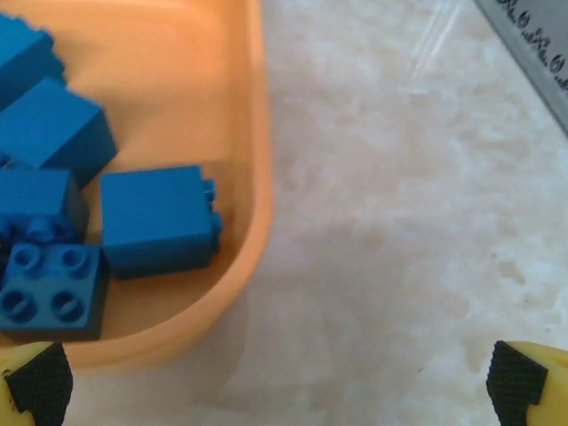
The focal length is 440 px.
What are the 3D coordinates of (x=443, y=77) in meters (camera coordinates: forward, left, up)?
(0.281, -0.103, 0.088)

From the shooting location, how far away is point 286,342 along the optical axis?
0.178m

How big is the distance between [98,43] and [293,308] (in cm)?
18.1

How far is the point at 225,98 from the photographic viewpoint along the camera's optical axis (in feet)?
0.768

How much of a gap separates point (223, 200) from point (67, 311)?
0.081 m

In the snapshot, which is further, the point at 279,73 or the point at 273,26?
the point at 273,26

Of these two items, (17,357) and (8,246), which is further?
(8,246)

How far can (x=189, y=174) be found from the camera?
0.171 m

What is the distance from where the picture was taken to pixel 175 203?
164 millimetres

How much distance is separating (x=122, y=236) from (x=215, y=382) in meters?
0.065

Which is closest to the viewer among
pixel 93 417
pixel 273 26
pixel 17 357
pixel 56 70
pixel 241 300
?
pixel 17 357

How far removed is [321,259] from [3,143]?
0.453 ft

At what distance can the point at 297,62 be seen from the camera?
0.880ft

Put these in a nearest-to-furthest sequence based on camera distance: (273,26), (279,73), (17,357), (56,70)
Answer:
(17,357)
(56,70)
(279,73)
(273,26)

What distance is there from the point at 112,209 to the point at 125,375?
6.2 cm

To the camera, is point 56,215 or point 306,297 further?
point 306,297

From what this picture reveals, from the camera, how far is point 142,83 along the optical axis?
0.234 meters

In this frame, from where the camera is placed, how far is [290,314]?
184mm

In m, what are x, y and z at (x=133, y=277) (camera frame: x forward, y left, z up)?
(0.177, 0.061, -0.026)

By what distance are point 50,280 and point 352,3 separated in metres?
0.270

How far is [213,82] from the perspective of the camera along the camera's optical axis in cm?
23.9

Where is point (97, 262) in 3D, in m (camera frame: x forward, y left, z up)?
(0.158, 0.068, -0.018)

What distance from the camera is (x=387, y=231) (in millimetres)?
212
